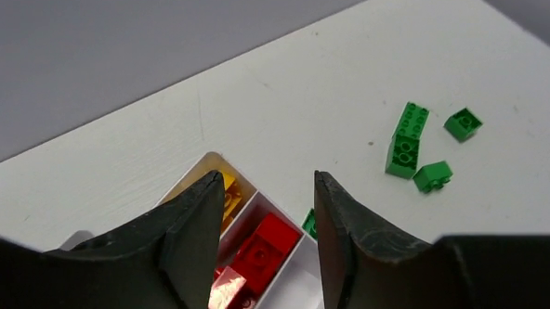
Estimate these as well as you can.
Seen from the wrist camera, the red lego at (262, 254) is offset from the fingertips by 1 centimeter left.
The side offset from the fingertips to the small green brick at (462, 124) works out to 24 centimeters right.
